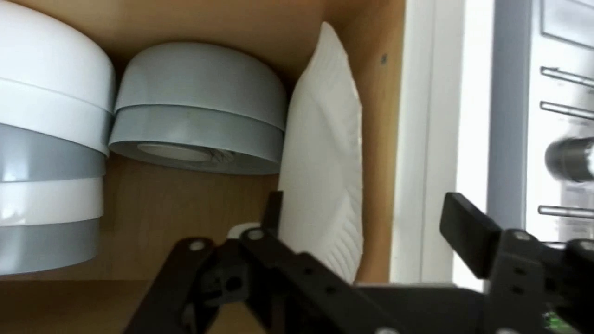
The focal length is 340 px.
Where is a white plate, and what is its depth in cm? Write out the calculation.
Position in the image: (44, 202)
Endpoints: (49, 181), (52, 223)
Size in the image = sqrt((52 - 49)^2 + (223 - 181)^2) = 42 px
Actual size: about 3.3 cm
Distance = focal length * actual size / size in the image = 340 * 3.3 / 42 = 26.7 cm
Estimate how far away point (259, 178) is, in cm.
50.4
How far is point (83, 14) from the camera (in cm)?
27.5
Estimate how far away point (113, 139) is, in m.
0.307
